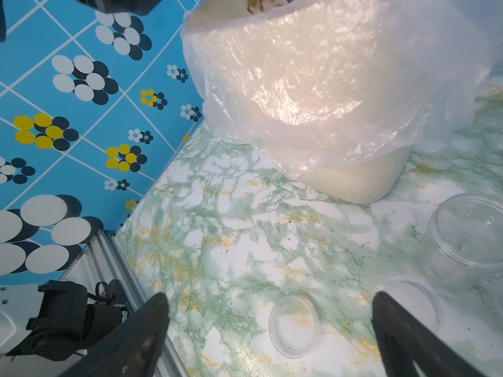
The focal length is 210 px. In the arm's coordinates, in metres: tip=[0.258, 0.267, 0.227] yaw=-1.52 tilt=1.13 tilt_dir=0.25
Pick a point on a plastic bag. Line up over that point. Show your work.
Plastic bag: at (327, 81)
Where the gripper would land: (337, 333)
Error right in the image ≈ 0.048 m (as if seen from straight overhead; perspective puts the point's pixel left of the landing spot)
Error up in the image ≈ 0.104 m
Image right, in the arm's axes = (cos(yaw), sin(yaw)) = (cos(-1.52), sin(-1.52)) = (0.051, -0.999)
Image up, in the arm's axes = (-sin(yaw), cos(yaw)) = (0.999, 0.051)
Move = error right × image right + error up × image up = 0.048 × (0.051, -0.999) + 0.104 × (0.999, 0.051) = (0.106, -0.043) m
New position = tip + move = (0.258, 0.267) + (0.106, -0.043) = (0.364, 0.224) m
Distance to move = √(0.106² + (-0.043)²) = 0.114 m
Lined up already (within 0.02 m)? 0.114 ≥ 0.02, so no
